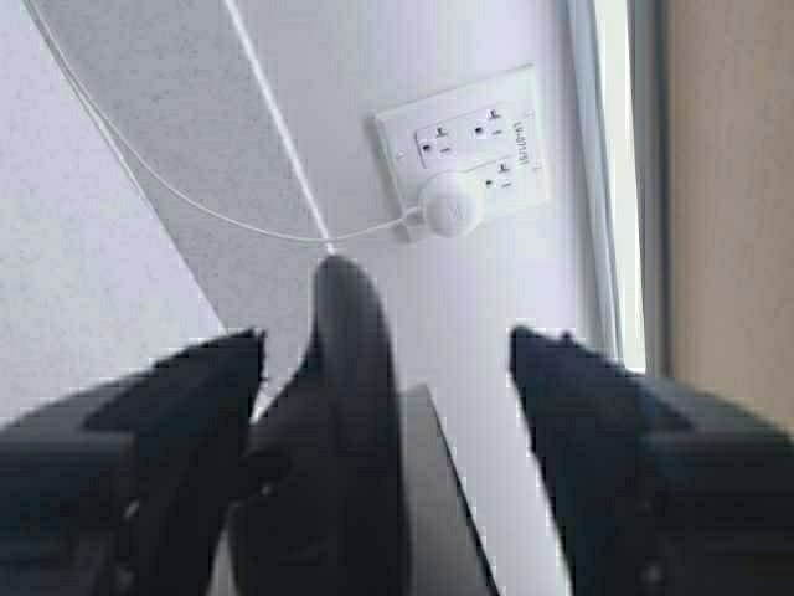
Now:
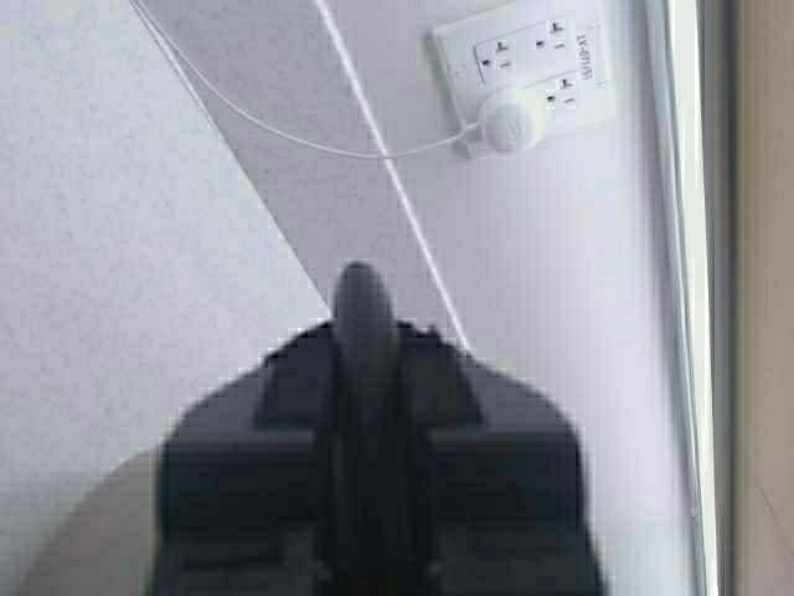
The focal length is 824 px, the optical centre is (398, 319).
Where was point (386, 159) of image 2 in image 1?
[327, 242]
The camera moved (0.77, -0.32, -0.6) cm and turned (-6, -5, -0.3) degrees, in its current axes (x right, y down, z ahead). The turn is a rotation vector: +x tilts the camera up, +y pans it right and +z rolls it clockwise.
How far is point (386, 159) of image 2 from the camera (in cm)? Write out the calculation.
In image 1: (327, 242)
Lens distortion: small
Corrected for the turn = (327, 242) rotated by (6, 5, 0.3) degrees = (399, 154)
Parallax in x = 399 - 386 = 13 px
Pixels from centre = 399 - 398 = 1 px
Depth = (focal length * move right - pixels from centre * move ahead) / parallax = (824 * 0.77 - 1 * (-0.6)) / 13 = (634.48 - (-0.6)) / 13 = 635.08 / 13 = 48.9 cm
